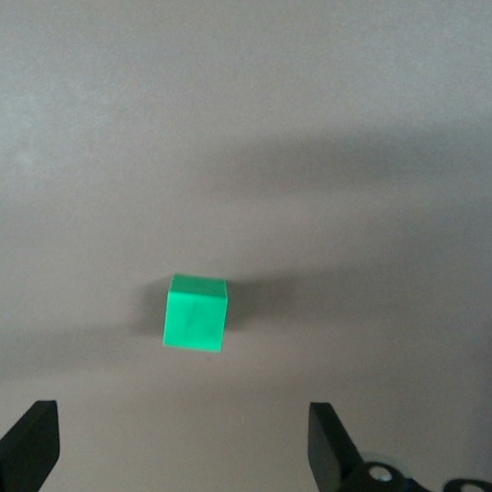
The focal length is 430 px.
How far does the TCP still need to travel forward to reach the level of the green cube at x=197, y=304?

The green cube at x=197, y=304 is 3.1 inches ahead.

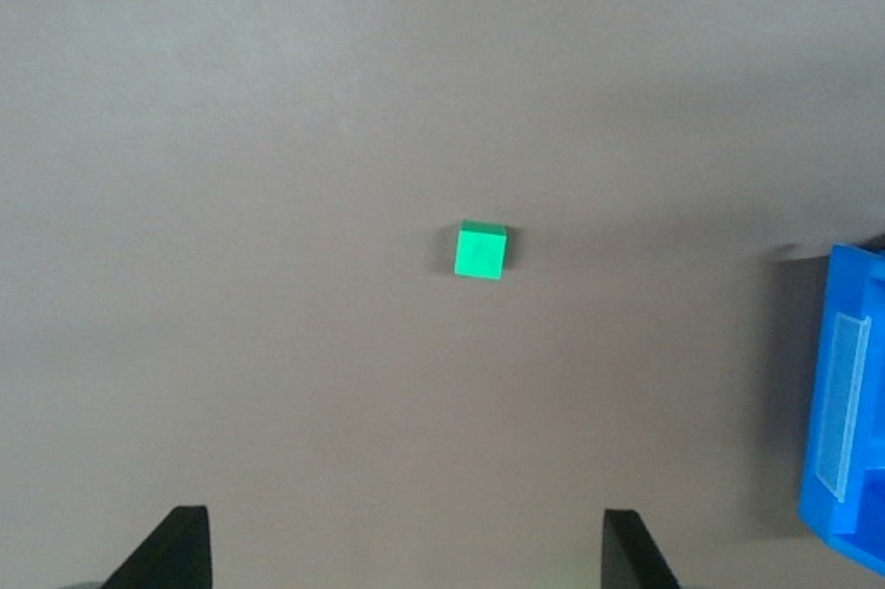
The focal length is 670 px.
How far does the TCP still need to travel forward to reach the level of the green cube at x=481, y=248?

The green cube at x=481, y=248 is 14.0 inches ahead.

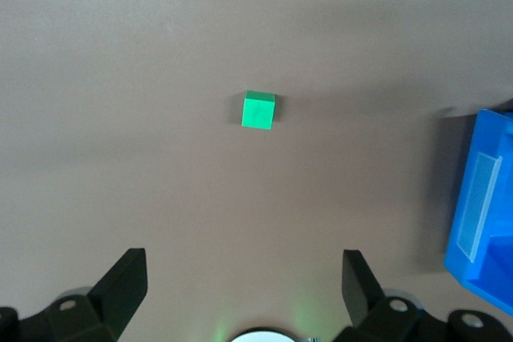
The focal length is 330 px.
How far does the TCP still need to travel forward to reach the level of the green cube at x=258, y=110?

The green cube at x=258, y=110 is 9.4 inches ahead.

